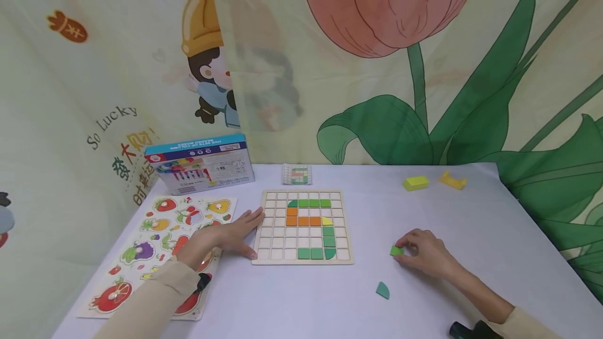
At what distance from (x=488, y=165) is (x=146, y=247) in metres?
0.974

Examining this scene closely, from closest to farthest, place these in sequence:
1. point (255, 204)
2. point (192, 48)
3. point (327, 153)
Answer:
point (192, 48)
point (255, 204)
point (327, 153)

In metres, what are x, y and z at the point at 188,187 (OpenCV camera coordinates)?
(-0.306, 0.053, 0.595)

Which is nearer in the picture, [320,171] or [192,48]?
[192,48]

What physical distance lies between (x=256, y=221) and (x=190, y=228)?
0.161 metres

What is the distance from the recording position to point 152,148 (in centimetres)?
50.3

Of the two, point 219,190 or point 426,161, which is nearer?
point 219,190

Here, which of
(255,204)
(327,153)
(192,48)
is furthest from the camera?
(327,153)

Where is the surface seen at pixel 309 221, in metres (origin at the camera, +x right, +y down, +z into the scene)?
(0.017, 0.143, 0.550)

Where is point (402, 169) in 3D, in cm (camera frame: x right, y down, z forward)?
(31.3, -0.2, 69.8)

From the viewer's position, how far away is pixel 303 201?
59.4 cm

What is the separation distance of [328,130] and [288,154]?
150 mm

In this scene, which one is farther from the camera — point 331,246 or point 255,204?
point 255,204

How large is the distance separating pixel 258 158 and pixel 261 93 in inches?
8.73

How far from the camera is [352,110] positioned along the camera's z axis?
57.0 centimetres

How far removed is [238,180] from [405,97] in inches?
19.39

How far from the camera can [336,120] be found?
1.930 feet

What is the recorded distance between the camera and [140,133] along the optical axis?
0.669 metres

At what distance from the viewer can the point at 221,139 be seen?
1.781 ft

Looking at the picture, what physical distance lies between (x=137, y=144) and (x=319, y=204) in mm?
583

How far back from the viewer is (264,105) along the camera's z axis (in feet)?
1.805

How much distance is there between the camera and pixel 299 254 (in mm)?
484

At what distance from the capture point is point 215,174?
58.7 cm
